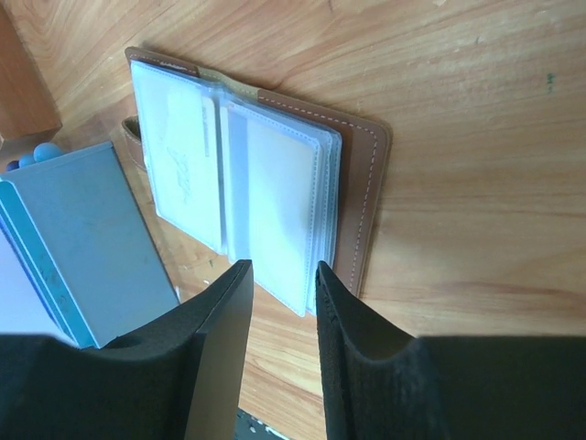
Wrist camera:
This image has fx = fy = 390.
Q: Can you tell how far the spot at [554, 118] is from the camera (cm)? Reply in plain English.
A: The spot at [554, 118] lies at roughly 9.7 centimetres from the camera.
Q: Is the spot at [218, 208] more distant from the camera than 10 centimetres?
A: Yes.
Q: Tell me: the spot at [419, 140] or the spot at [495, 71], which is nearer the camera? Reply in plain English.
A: Of the spot at [419, 140] and the spot at [495, 71], the shallower in depth is the spot at [495, 71].
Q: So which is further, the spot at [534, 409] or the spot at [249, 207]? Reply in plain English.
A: Of the spot at [534, 409] and the spot at [249, 207], the more distant from the viewpoint is the spot at [249, 207].
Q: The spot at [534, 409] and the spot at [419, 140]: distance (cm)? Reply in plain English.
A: Taking depth into account, the spot at [534, 409] and the spot at [419, 140] are 10.5 centimetres apart.
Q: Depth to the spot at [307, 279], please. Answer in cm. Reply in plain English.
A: The distance from the camera to the spot at [307, 279] is 17.4 centimetres.
